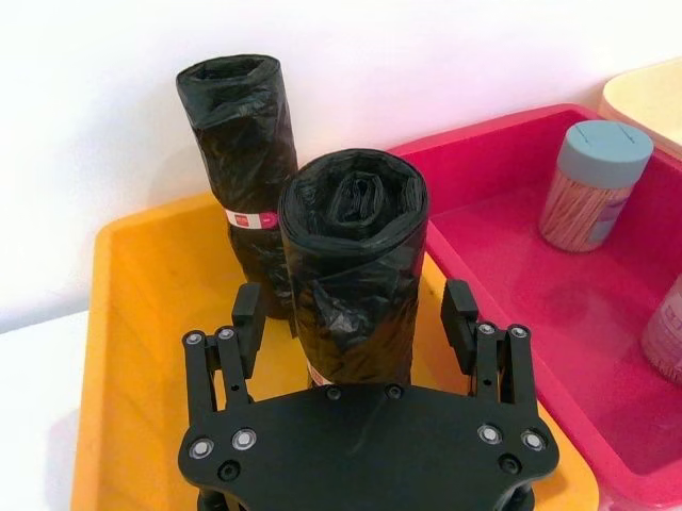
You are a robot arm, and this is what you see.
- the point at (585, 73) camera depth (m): 0.336
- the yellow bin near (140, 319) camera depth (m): 0.264
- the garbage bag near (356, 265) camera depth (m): 0.102
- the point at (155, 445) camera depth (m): 0.218
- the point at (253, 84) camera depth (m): 0.184
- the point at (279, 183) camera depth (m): 0.215
